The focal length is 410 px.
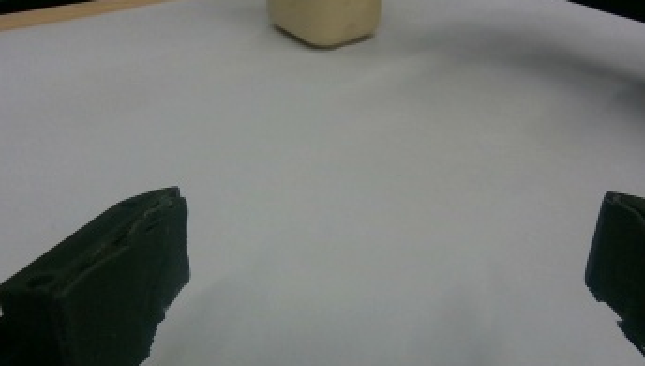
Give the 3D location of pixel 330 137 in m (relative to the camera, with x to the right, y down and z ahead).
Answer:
(0.006, -0.028, 0.254)

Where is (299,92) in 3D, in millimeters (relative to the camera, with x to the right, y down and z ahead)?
(-16, -64, 294)

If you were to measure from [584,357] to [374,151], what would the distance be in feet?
0.484

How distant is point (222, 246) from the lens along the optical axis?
7.32 inches

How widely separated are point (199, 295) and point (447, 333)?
10.0cm

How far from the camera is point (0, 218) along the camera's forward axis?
19.2cm

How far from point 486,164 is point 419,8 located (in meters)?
0.277

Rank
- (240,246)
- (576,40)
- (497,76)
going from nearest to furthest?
(240,246) → (497,76) → (576,40)

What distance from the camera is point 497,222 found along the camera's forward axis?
0.674ft

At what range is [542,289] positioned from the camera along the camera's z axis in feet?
0.573

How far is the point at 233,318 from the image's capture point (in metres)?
0.160

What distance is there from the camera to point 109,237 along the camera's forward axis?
69mm

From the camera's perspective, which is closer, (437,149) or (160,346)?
(160,346)

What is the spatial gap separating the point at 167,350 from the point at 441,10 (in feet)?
1.438

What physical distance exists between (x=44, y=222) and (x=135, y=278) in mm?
152

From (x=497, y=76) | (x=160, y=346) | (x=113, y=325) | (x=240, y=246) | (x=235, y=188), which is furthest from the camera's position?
(x=497, y=76)

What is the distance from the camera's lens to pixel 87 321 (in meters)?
0.061

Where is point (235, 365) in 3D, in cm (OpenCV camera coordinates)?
(-3.1, 6.5, 14.6)

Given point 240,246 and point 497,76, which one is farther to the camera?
point 497,76

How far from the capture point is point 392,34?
0.389 m

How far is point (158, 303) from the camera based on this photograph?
0.079 metres

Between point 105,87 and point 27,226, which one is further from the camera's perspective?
point 105,87

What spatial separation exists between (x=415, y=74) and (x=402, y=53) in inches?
1.50
